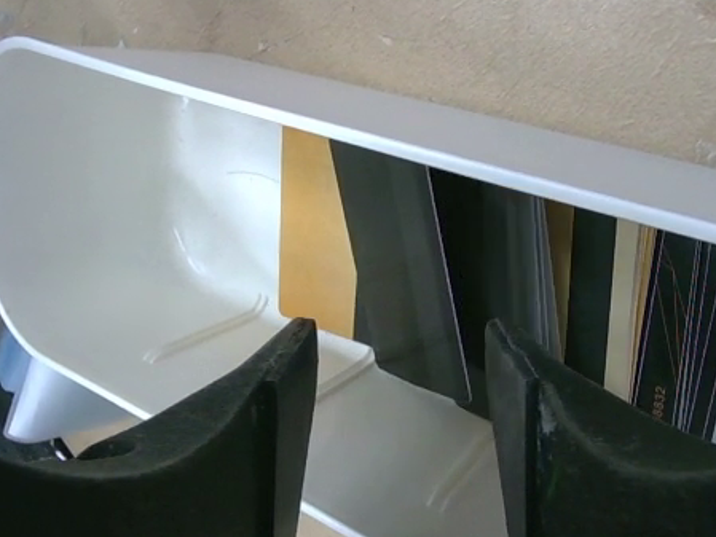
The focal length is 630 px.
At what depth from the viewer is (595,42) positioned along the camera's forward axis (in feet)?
0.557

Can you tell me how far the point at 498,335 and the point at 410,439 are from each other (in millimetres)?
78

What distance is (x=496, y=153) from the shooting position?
0.129 metres

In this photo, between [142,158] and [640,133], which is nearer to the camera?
[640,133]

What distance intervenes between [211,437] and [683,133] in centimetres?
14.7

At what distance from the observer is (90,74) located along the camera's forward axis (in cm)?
21.9

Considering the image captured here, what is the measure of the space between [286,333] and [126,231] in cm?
15.2

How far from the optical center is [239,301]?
269 mm

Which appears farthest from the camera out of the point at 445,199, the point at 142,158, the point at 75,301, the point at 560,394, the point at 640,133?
the point at 142,158

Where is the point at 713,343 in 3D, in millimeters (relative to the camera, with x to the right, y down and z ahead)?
(102, 22, 172)

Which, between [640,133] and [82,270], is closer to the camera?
[640,133]

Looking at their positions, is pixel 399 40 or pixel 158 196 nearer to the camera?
pixel 399 40

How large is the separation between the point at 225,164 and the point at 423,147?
14.7cm

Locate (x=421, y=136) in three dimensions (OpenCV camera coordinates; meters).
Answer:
(0.014, -0.029, 0.138)

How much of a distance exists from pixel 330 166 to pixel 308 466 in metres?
0.101

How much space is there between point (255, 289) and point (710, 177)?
7.02 inches

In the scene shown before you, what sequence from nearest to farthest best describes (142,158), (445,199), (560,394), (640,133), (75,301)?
(560,394), (640,133), (445,199), (75,301), (142,158)

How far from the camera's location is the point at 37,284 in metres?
0.229

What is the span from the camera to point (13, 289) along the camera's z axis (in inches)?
8.78

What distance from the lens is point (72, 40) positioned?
290 millimetres

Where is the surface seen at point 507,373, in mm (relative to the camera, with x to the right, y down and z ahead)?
(28, 20, 116)

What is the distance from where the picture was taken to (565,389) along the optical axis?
0.096m

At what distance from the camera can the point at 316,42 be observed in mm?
220
